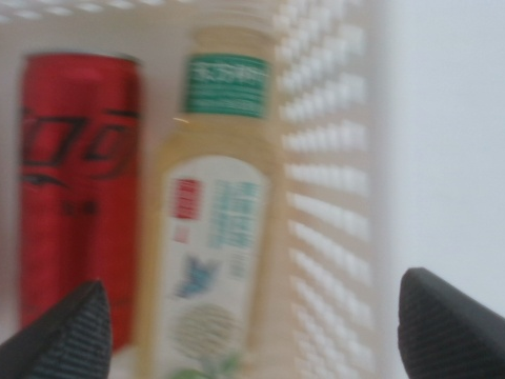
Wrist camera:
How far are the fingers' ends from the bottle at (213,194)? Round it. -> approximately 8 cm
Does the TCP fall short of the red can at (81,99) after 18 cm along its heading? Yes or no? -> no
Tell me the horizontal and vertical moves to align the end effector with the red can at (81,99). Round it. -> left 7 cm, up 3 cm
